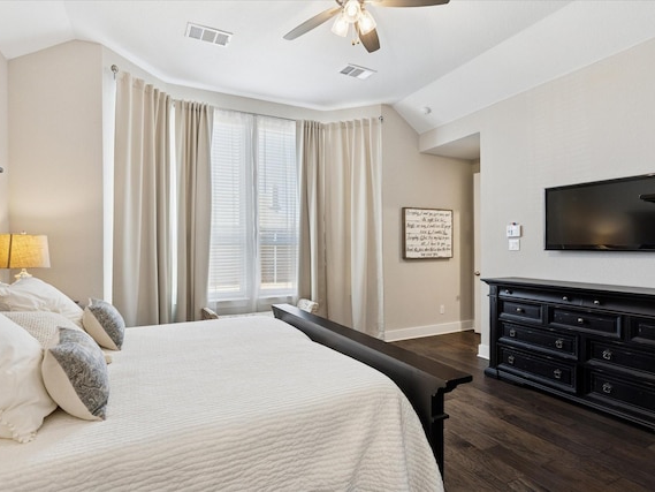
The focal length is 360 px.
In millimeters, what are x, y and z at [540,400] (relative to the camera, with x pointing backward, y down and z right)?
(-2889, 1211, 1665)

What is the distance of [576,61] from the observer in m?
3.15

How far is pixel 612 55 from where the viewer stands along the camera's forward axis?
2967 mm

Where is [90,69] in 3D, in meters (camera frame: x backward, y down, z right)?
(-3.04, -1.53, -2.06)

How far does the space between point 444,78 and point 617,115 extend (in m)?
1.63

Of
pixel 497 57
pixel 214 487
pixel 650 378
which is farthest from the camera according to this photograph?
pixel 497 57

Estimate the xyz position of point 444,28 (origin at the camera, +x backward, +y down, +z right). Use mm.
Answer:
(-3036, -1813, 972)

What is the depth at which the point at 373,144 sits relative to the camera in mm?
4635

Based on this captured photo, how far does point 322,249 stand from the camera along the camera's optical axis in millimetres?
4501

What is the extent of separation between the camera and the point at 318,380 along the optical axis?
138 centimetres

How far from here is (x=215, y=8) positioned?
266 centimetres

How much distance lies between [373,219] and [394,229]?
13.3 inches

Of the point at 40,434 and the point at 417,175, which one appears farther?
the point at 417,175

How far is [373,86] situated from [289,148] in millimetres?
1192

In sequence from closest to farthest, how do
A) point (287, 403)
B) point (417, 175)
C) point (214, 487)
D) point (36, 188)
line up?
point (214, 487)
point (287, 403)
point (36, 188)
point (417, 175)

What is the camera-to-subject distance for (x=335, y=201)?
458cm

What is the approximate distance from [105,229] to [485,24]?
370 cm

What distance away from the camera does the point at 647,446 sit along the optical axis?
2226 mm

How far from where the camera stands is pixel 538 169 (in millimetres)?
3522

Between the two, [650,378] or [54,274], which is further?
[54,274]

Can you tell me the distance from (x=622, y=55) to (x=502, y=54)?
2.91 ft

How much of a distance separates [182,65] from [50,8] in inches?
43.5
